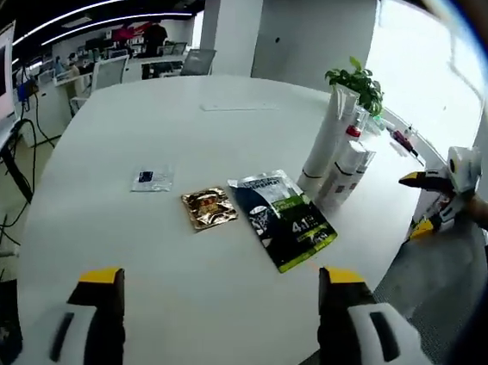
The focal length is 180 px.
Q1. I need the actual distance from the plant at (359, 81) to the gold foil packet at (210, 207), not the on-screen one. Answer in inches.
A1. 40.6 inches

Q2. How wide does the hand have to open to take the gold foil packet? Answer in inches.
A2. 2.3 inches

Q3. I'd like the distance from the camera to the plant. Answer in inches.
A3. 24.7 inches

